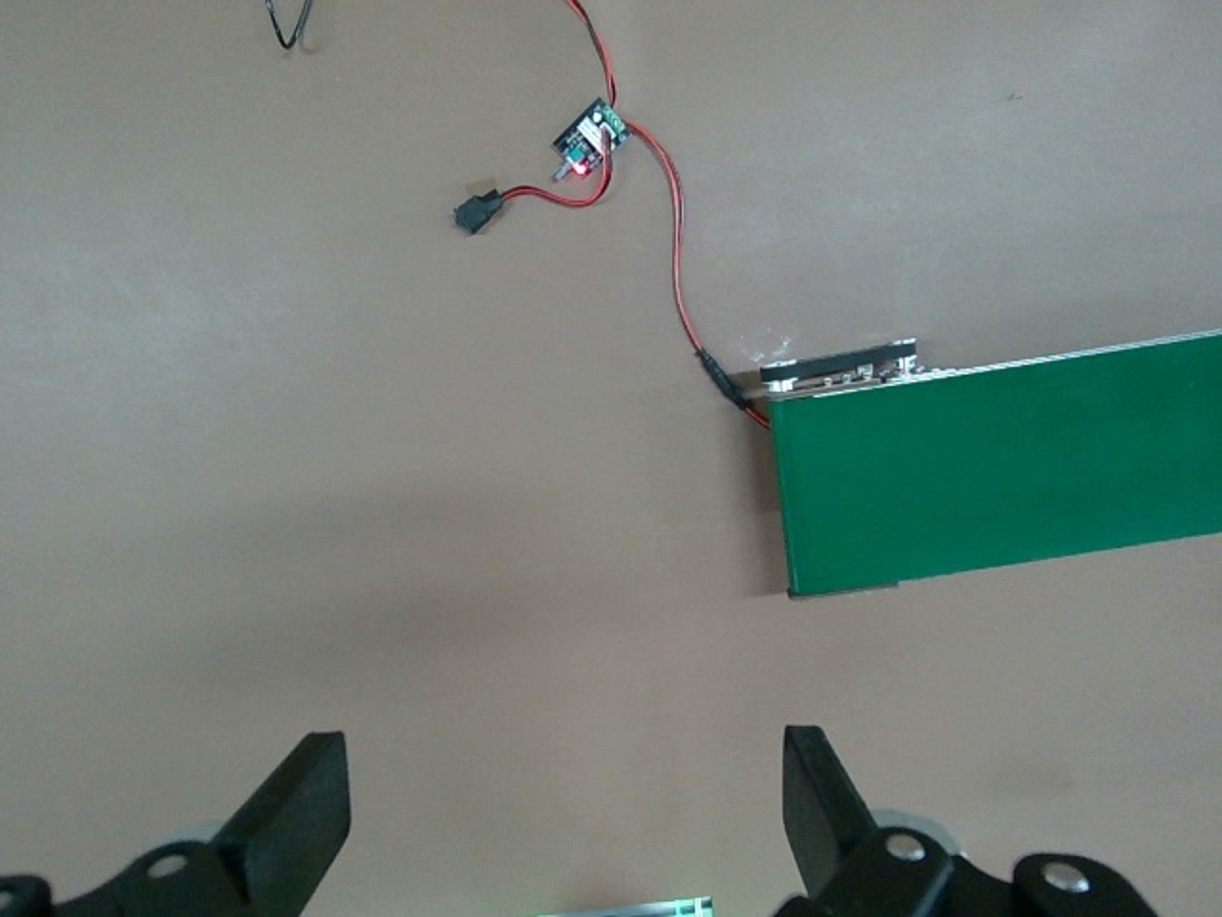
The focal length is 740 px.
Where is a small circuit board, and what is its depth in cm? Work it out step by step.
Pixel: (600, 128)
Edges: (555, 172), (617, 114)
Apparent size = sqrt((617 - 555)**2 + (172 - 114)**2) = 85 px
Actual size ~ 6.2 cm
Depth = focal length * actual size / apparent size = 740 * 6.2 / 85 = 54.0 cm
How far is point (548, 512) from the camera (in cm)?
61.9
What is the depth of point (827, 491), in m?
0.55
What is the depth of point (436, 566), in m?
0.63
